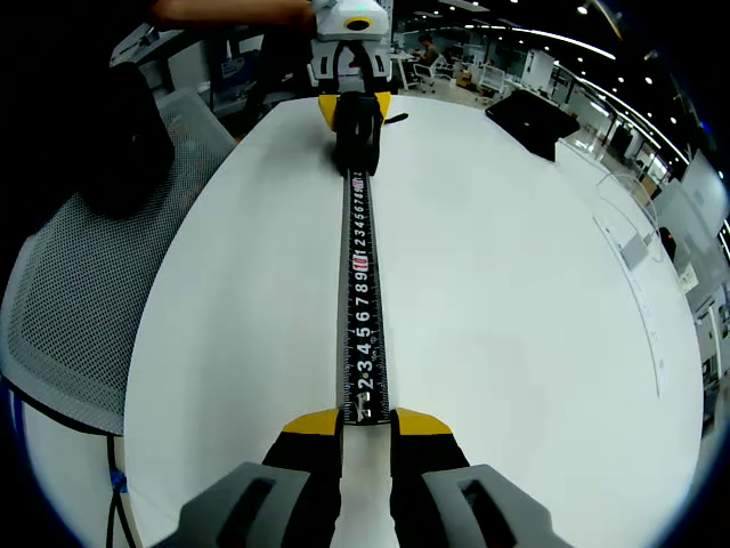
1. Report the point-to-point distance between the spot at (168,209) and the spot at (536,246). (in m) Digits only.
0.428
2. Is the spot at (200,335) further back in the scene than the spot at (281,114)?
No.
3. Give me the depth of the spot at (493,345). (in m) Digits only.
0.151
